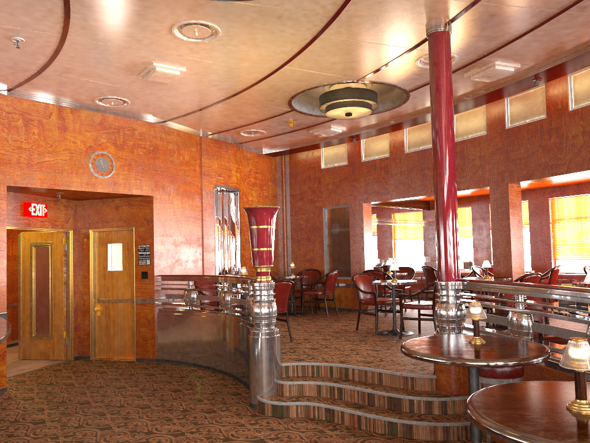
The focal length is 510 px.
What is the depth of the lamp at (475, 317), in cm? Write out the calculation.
Opposite edges: (476, 300), (476, 344)
True size ≈ 27.4 cm
Apparent size = 344 - 300 = 44 px
Distance = focal length · true size / apparent size = 510 · 27.4 / 44 = 317.6 cm
